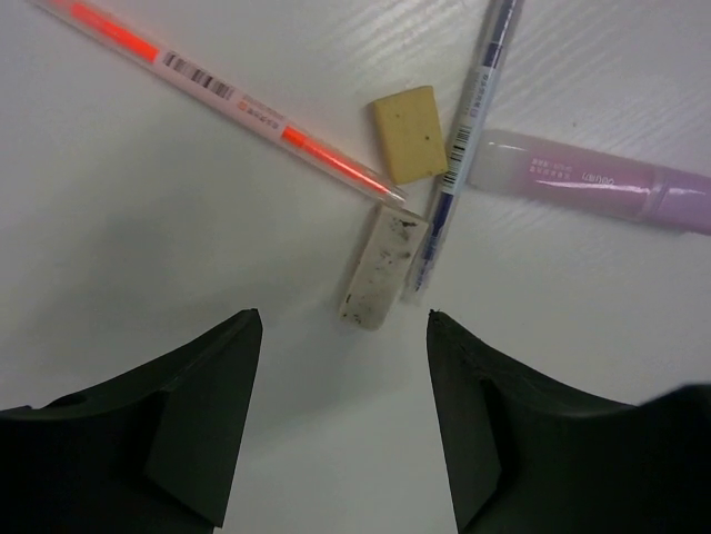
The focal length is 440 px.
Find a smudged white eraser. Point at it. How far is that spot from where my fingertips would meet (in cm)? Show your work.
Where the fingertips would meet: at (339, 321), depth ≈ 14.9 cm
Smudged white eraser: at (382, 267), depth ≈ 18.8 cm
Ahead = object depth − fingertip depth = 18.8 − 14.9 = 3.9 cm
Right of the fingertips ≈ 1.7 cm
Down from the fingertips ≈ -1.8 cm
Distance = √(ahead² + right² + down²) = √(3.9² + 1.7² + (-1.8)²) = 4.6 cm
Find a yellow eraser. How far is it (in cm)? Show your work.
Pixel: (407, 135)
Opposite edges: (400, 93), (418, 179)
Apparent size = √((418 − 400)² + (179 − 93)²) = 88 px
Real size ≈ 3.3 cm
Distance = focal length × real size / apparent size = 440 × 3.3 / 88 = 16.5 cm
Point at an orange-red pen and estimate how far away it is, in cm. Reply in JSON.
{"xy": [223, 95], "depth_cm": 15.7}
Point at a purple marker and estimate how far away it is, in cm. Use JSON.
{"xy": [600, 184], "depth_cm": 18.3}
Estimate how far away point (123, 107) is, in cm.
15.9
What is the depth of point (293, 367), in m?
0.206
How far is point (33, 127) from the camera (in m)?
0.158
